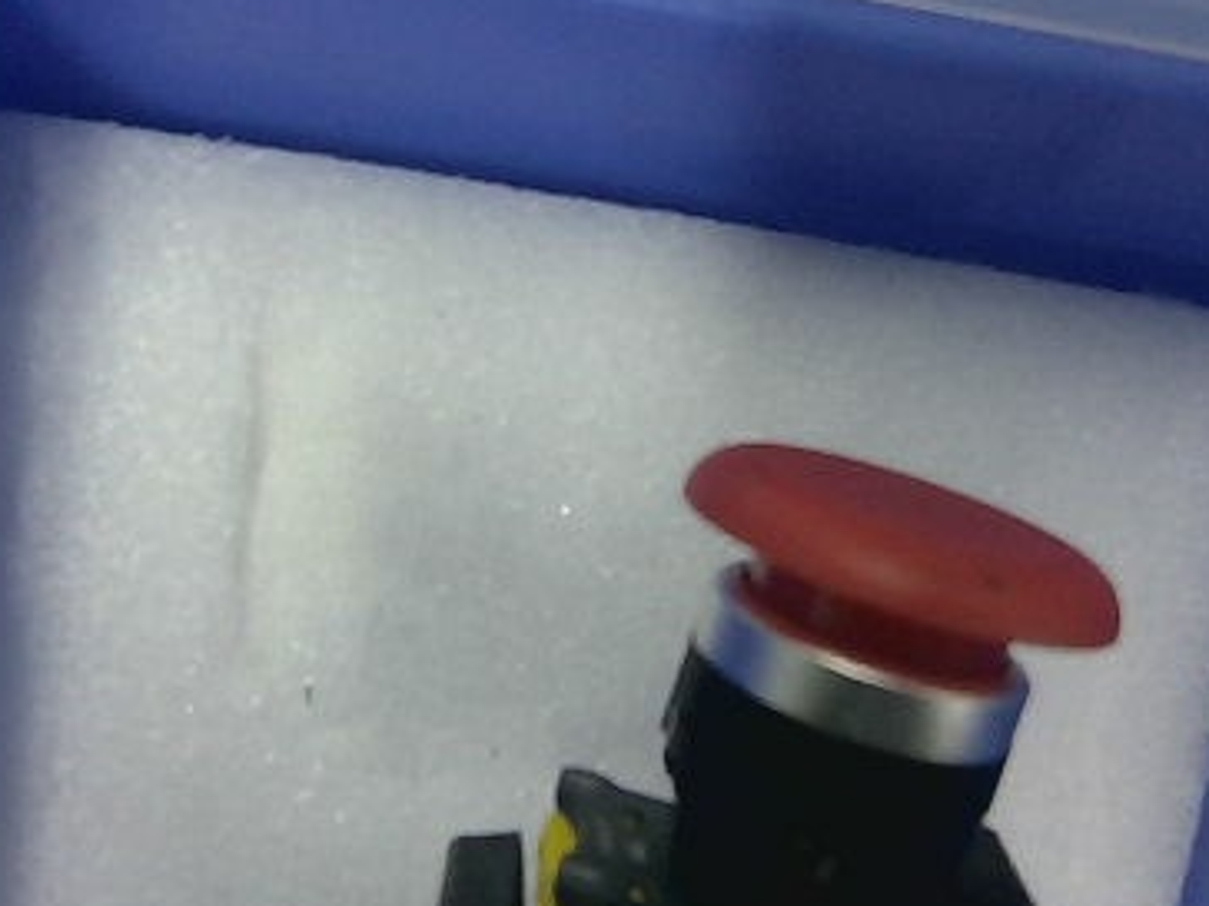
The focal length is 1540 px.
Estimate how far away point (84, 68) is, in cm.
18.2
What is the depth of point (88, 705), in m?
0.196
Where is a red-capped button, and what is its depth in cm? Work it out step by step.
Pixel: (898, 572)
Endpoints: (689, 498), (1101, 647)
Size in the image = sqrt((1101 - 689)^2 + (647 - 498)^2) = 438 px
Physical size ≈ 4.1 cm
Depth = focal length * physical size / size in the image = 1540 * 4.1 / 438 = 14.4 cm
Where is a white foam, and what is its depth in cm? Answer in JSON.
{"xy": [320, 552], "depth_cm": 19.7}
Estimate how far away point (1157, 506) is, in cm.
20.6
